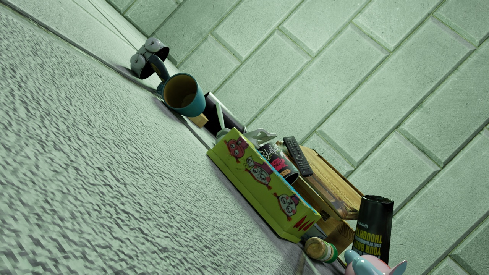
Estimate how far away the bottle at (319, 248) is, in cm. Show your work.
Endpoints: (305, 243), (336, 258)
Actual span ≈ 7.0 cm
Span in the image = sqrt((336 - 305)^2 + (258 - 243)^2) = 34 px
Focal length ≈ 350 px
Distance from the camera = focal length * actual span / span in the image = 350 * 7.0 / 34 = 72.1 cm
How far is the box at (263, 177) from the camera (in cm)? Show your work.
Endpoints: (218, 141), (306, 232)
Actual span ≈ 24.1 cm
Span in the image = sqrt((306 - 218)^2 + (232 - 141)^2) = 127 px
Distance from the camera = focal length * actual span / span in the image = 350 * 24.1 / 127 = 66.4 cm
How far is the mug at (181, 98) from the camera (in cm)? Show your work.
Endpoints: (185, 73), (185, 116)
Actual span ≈ 10.0 cm
Span in the image = 116 - 73 = 43 px
Distance from the camera = focal length * actual span / span in the image = 350 * 10.0 / 43 = 81.4 cm
